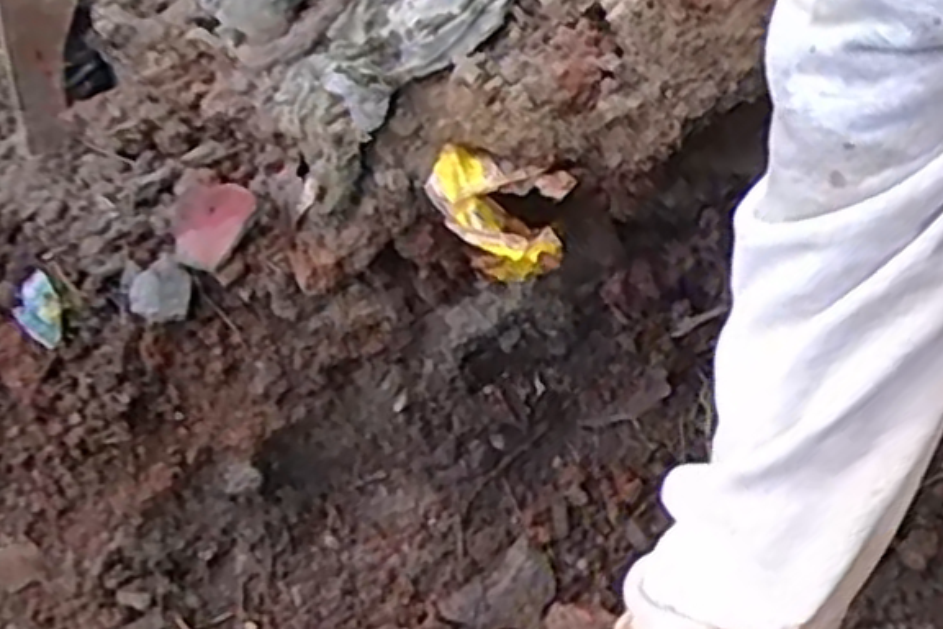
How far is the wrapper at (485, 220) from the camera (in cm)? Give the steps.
Endpoints: (446, 145), (557, 265)
True size ~ 7.9 cm
Apparent size = sqrt((557 - 446)**2 + (265 - 145)**2) = 163 px
Focal length ~ 1040 px
Distance = focal length * true size / apparent size = 1040 * 7.9 / 163 = 50.4 cm
